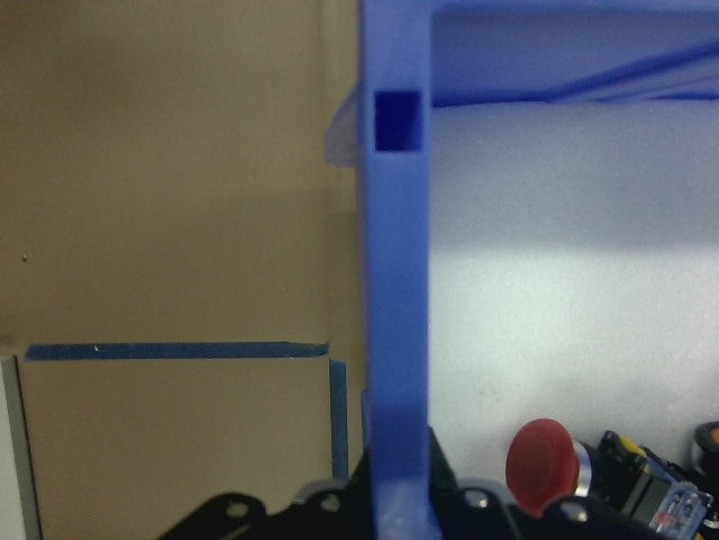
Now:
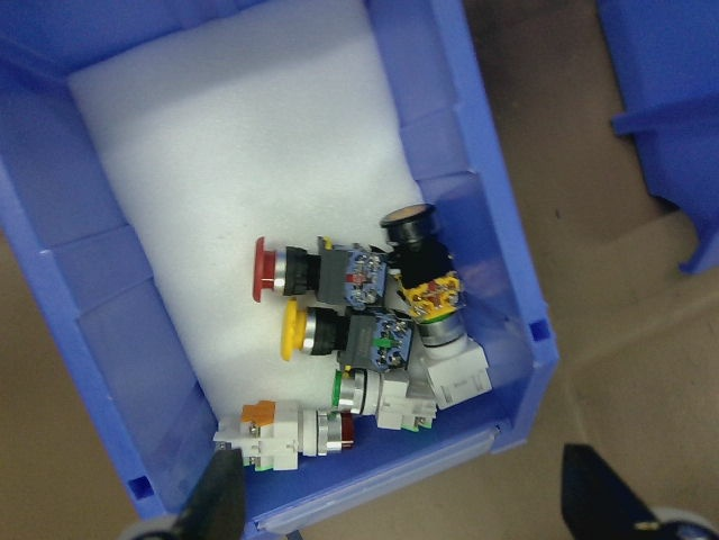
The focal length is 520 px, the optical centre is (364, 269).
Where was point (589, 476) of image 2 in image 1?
on the gripper
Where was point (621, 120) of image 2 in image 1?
out of view
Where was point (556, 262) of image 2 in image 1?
out of view
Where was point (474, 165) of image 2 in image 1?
out of view
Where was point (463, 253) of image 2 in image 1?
out of view
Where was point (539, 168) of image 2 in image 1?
out of view
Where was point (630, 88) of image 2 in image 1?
out of view
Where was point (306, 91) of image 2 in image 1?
out of view
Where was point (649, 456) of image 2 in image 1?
out of view
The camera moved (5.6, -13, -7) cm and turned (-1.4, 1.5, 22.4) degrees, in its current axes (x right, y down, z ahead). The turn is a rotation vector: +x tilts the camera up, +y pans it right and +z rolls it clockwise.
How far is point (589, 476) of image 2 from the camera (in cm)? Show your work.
Match in image 1: it moves with the camera, so can't triangulate
Depth by eye ≈ 12.7 cm
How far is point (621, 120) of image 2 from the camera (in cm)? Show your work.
Match in image 1: out of view, so can't triangulate
Depth by eye ≈ 35.9 cm
